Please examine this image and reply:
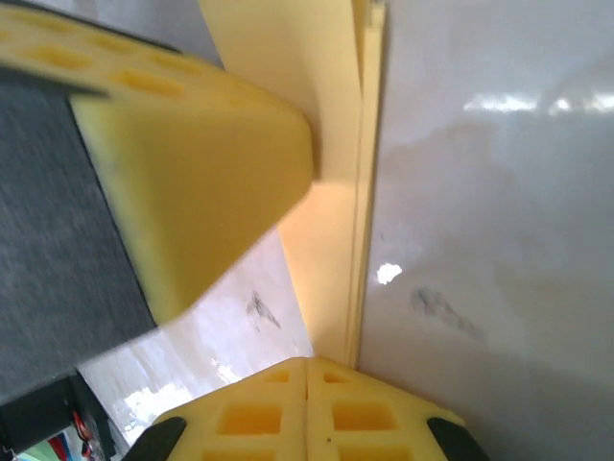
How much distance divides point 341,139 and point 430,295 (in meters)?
0.032

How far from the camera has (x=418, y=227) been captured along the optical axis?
0.212 ft

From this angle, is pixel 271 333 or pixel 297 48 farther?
pixel 271 333

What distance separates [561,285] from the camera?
2.02 inches

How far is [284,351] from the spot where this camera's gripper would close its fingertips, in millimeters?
12

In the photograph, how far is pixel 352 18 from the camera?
0.060m

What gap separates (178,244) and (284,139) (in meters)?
0.026

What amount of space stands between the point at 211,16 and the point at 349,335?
0.248 feet

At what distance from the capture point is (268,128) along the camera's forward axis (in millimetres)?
61

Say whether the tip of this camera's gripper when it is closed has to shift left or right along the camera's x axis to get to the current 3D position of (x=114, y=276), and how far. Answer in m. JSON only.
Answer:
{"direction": "left", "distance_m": 0.025}

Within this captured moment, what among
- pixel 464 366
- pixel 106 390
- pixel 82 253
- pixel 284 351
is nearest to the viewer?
pixel 82 253

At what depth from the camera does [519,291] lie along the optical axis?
0.055 metres

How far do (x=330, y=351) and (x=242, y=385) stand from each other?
0.022 m

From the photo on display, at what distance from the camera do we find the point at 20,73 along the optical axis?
0.040 meters

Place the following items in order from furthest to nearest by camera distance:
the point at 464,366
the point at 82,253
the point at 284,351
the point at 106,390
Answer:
the point at 106,390 → the point at 284,351 → the point at 464,366 → the point at 82,253

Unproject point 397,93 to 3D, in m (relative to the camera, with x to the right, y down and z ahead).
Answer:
(0.015, -0.023, 0.061)

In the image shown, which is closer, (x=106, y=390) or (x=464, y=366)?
(x=464, y=366)

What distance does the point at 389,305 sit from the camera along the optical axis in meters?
0.073

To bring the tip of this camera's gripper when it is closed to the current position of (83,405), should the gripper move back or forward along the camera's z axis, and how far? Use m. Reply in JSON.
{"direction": "forward", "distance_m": 0.256}

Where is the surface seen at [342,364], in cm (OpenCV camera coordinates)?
(0.8, 2.9, 8.5)

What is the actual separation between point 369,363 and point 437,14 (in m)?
0.065

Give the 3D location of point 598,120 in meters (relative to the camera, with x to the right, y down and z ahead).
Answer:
(0.035, -0.014, 0.044)

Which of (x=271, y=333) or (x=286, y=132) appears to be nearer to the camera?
(x=286, y=132)

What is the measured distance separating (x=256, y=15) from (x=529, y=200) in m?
0.060

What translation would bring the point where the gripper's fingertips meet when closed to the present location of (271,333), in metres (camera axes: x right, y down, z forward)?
(-0.011, -0.008, 0.012)

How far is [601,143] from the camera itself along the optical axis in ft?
0.147

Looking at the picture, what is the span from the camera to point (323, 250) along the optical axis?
8.0 cm
